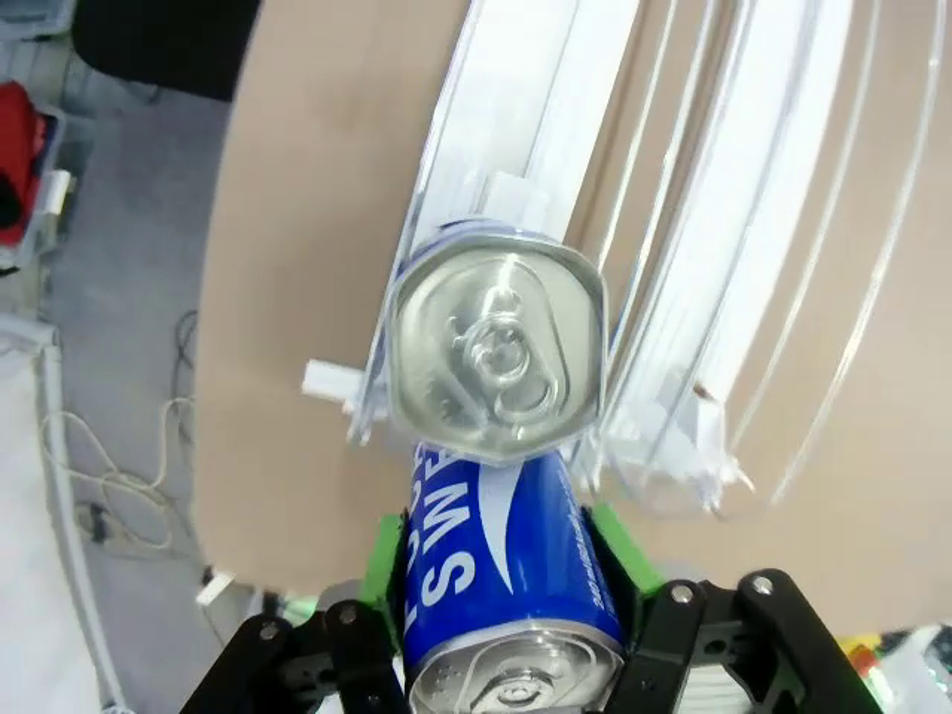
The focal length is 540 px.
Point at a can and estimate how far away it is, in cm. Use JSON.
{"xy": [510, 624], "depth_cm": 9.2}
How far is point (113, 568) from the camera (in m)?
1.394
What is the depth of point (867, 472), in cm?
32.0
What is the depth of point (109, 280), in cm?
107.1
